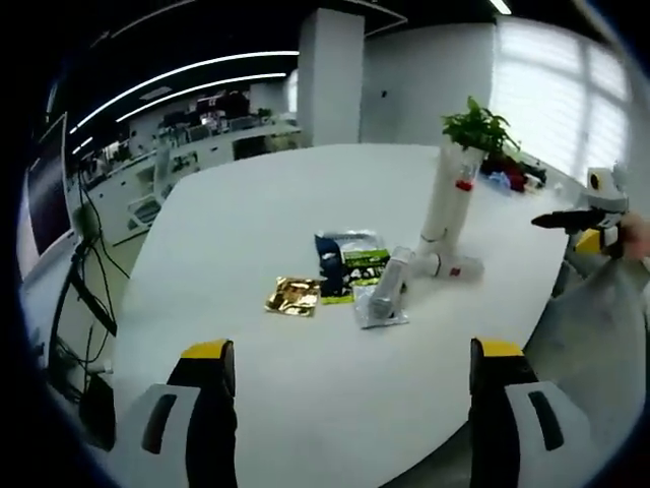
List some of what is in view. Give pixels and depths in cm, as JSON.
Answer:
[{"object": "white table", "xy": [254, 203], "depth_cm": 49.7}]

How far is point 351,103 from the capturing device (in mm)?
2436

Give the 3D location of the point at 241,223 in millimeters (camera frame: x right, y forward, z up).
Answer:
(-223, 420, 58)

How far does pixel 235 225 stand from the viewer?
0.414m

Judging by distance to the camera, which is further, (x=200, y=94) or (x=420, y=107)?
(x=200, y=94)

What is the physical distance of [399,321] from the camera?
9.69 inches

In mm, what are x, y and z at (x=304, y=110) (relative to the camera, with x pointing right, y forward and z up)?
(-557, 2414, 1880)

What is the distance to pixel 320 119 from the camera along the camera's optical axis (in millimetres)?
2384

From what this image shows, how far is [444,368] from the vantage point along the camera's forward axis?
194 mm

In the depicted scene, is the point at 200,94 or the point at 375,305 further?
the point at 200,94

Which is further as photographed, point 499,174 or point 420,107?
point 420,107

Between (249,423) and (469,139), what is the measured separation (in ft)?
3.676

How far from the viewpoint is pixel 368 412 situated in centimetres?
16.1

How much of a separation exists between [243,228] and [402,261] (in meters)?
0.317

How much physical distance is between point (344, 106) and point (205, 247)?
111.47 inches

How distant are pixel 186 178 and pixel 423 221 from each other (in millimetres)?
978

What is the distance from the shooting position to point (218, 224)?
0.416 metres

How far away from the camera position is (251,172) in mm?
722
